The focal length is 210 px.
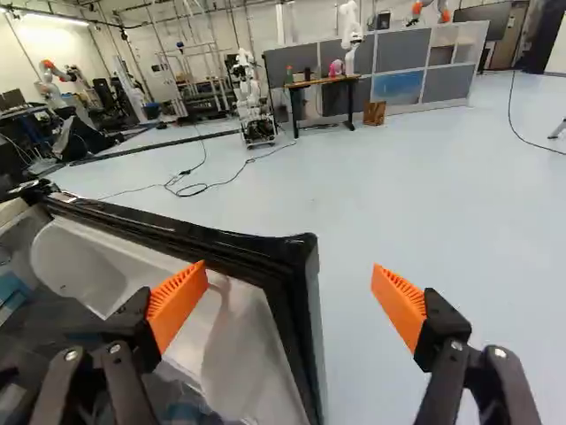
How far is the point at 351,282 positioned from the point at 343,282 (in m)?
0.04

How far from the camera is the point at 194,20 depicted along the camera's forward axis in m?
6.06

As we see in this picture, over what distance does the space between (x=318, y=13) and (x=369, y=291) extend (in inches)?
289.01

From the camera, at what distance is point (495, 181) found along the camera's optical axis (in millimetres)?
1685

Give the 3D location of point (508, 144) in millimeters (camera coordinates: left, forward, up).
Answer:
(-2329, 2199, 828)

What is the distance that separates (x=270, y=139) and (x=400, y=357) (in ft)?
10.10

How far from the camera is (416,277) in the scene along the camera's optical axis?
1.05m

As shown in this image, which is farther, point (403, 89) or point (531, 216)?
point (403, 89)

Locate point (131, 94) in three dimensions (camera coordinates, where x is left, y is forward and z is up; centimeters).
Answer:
(522.8, 675.4, 415.9)

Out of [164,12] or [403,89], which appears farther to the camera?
[164,12]

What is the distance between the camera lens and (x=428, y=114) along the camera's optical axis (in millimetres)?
3507

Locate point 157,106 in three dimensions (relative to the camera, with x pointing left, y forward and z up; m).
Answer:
(4.217, 6.577, 3.629)

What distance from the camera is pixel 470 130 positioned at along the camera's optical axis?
105.31 inches

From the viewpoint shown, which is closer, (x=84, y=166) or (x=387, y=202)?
(x=387, y=202)

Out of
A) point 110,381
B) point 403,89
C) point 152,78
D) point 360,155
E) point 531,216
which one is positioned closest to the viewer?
point 110,381

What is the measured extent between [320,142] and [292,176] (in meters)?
1.13

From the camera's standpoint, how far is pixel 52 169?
3.75 m

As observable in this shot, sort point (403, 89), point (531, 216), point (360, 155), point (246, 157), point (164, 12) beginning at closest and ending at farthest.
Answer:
point (531, 216), point (360, 155), point (246, 157), point (403, 89), point (164, 12)

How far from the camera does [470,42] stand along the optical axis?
309.7 centimetres

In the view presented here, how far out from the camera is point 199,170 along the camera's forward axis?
2.75m

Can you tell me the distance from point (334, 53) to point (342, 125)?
3.368 feet

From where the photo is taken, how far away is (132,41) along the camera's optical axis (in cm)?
668.8

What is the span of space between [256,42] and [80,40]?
17.650 ft
